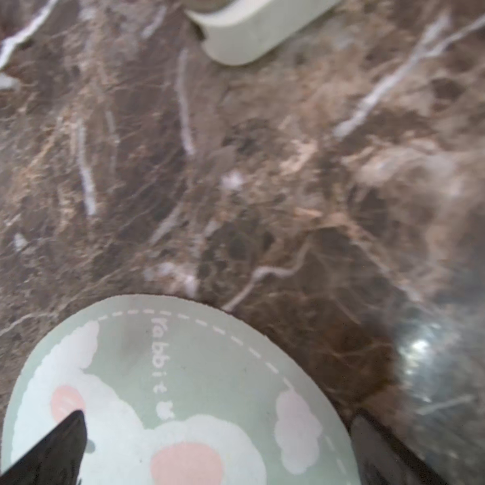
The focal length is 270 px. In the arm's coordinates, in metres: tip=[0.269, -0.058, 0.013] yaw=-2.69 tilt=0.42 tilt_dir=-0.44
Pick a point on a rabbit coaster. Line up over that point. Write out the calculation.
Rabbit coaster: pixel (167, 378)
Going straight down, the gripper lands at: (223, 383)
Offset right in the image ~ -0.023 m
Offset up in the image ~ -0.002 m
Image right, in the arm's axes = (cos(yaw), sin(yaw)) = (cos(-2.69), sin(-2.69)) = (-0.900, -0.436)
Image up, in the arm's axes = (-sin(yaw), cos(yaw)) = (0.436, -0.900)
Move = offset right * image right + offset up * image up = -0.023 * (-0.900, -0.436) + (-0.002) * (0.436, -0.900) = (0.020, 0.012) m
Goal = tip + move = (0.269, -0.058) + (0.020, 0.012) = (0.289, -0.046) m
Distance to move = sqrt(0.020**2 + 0.012**2) = 0.023 m
Lined up before the move (within 0.02 m)? 0.023 >= 0.02, so no
